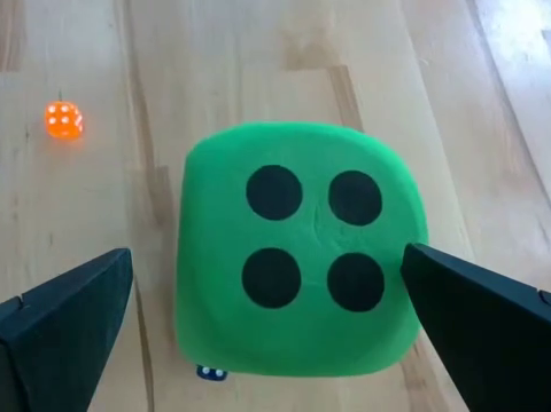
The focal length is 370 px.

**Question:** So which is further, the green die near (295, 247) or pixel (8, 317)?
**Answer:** green die near (295, 247)

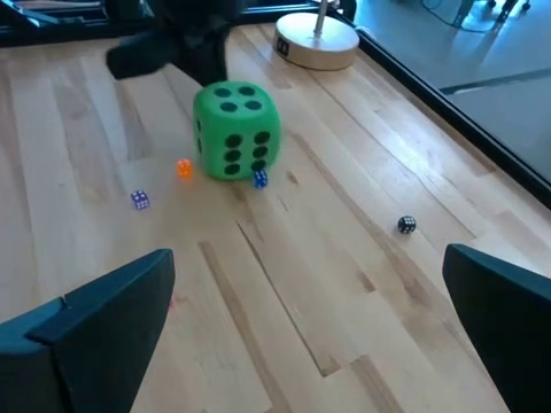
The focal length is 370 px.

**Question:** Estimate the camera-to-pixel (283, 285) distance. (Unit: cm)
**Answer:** 33.6

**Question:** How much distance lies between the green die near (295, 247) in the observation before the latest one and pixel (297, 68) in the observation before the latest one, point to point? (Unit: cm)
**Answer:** 13.8

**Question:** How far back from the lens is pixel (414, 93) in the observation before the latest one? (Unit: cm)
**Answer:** 22.3

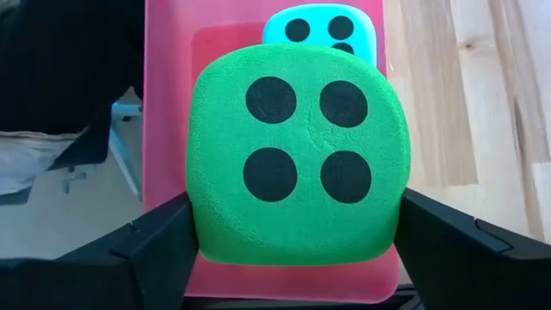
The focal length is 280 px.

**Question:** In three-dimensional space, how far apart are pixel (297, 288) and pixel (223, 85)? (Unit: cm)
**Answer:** 15.6

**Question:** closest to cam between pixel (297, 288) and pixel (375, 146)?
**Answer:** pixel (375, 146)

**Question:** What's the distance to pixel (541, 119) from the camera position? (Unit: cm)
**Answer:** 23.8

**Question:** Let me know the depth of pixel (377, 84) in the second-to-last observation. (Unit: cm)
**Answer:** 58.9

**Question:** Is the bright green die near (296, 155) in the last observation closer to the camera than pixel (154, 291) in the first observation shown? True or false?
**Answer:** True

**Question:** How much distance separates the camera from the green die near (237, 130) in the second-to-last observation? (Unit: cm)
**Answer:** 34.0

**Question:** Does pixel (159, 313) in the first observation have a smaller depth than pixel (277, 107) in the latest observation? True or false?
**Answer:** False

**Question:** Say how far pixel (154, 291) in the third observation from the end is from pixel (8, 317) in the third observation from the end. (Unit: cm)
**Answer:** 11.6

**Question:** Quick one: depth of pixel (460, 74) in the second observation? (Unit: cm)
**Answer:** 262.9

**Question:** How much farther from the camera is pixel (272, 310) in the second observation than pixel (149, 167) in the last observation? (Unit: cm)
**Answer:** 10.0

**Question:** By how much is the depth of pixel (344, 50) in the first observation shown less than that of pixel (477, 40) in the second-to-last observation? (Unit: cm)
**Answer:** 283.7

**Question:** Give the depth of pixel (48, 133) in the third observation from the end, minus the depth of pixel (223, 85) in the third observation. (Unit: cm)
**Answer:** 9.0

